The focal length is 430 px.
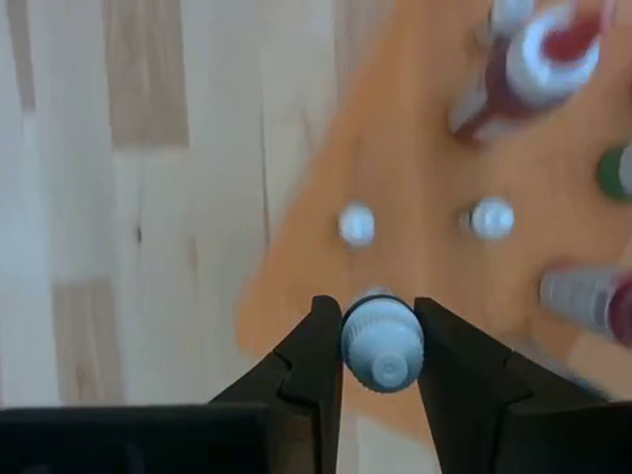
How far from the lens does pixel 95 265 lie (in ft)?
0.853

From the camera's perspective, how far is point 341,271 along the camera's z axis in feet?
0.819

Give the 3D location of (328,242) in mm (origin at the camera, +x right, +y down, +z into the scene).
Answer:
(8, 4, 250)

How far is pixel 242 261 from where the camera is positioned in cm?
25.4

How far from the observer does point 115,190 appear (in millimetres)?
259

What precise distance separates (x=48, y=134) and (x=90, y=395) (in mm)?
158

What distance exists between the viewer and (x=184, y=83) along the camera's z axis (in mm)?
255

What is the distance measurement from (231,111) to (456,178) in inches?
5.38

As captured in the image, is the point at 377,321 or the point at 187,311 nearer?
the point at 377,321

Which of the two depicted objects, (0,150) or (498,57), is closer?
(498,57)

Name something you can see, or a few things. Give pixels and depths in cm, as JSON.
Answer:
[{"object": "orange tray", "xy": [414, 157], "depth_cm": 24.6}, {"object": "small food coloring bottle", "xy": [382, 349], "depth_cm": 8.6}]

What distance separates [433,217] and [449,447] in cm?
18.0

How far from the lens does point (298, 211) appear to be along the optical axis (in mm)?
251

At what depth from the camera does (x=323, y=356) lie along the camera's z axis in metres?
0.074

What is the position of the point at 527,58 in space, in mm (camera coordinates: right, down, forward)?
(75, -63, 148)

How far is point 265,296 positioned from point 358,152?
101mm

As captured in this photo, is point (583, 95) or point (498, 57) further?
point (583, 95)

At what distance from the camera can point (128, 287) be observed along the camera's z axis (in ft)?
0.849
